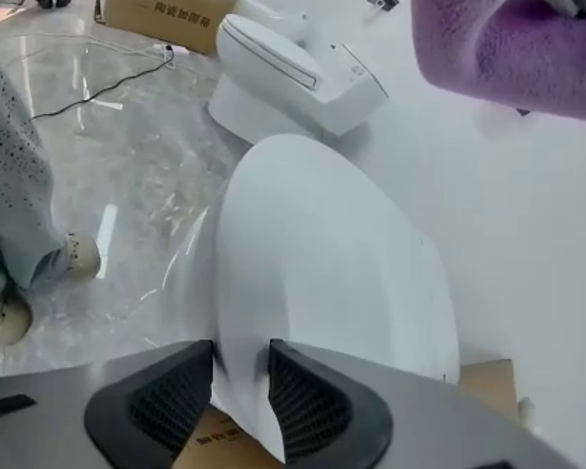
> How far off is the point at (350, 157) from whoever took this picture? A rough figure will do. Write numbers in words.
one hundred fourteen centimetres
> Along the viewing direction, how far away is the point at (171, 152)? A rough figure will do. Write numbers in words.
sixty-eight centimetres
> The point at (125, 110) vs the point at (78, 340): is the first one farther from the camera? Reply YES or NO.
YES
